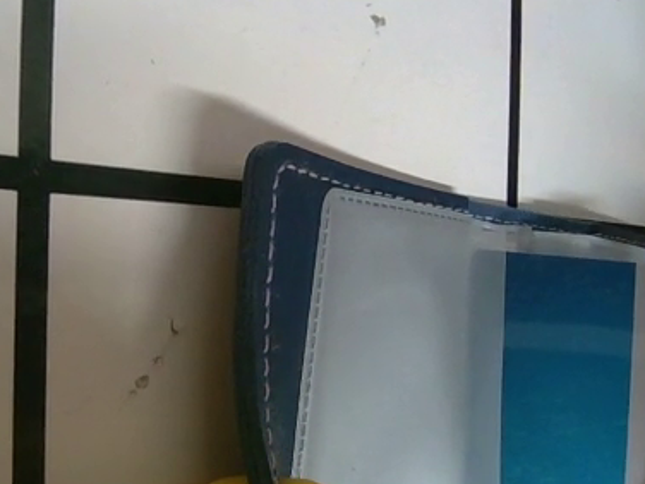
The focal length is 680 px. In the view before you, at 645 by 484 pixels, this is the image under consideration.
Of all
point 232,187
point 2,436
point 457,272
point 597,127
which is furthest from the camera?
point 597,127

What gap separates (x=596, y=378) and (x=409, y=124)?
0.059 metres

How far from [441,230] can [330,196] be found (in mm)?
27

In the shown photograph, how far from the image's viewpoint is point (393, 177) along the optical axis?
4.72 inches

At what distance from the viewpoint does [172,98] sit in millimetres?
90

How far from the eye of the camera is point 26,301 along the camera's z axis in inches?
2.99

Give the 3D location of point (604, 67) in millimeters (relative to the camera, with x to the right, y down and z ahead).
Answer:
(68, -42, 173)

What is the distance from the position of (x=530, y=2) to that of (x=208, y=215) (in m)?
0.095

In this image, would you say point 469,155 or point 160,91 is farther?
point 469,155

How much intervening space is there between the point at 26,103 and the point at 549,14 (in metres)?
0.120

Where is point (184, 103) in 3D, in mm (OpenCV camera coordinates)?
(-19, -19, 91)

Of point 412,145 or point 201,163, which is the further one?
point 412,145

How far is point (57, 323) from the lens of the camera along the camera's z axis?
79mm

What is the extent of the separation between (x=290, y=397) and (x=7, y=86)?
5.3 cm

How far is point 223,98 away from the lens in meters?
0.096

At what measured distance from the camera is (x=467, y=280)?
0.119 metres

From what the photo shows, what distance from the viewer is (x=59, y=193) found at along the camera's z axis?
0.079m

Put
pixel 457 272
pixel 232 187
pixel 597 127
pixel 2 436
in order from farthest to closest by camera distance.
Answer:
pixel 597 127 > pixel 457 272 > pixel 232 187 > pixel 2 436

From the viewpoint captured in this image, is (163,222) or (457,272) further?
(457,272)

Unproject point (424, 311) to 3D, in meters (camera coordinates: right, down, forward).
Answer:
(0.016, 0.011, 0.113)

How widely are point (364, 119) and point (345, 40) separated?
0.013 metres

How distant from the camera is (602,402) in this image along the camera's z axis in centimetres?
13.2

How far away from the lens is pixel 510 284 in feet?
0.408
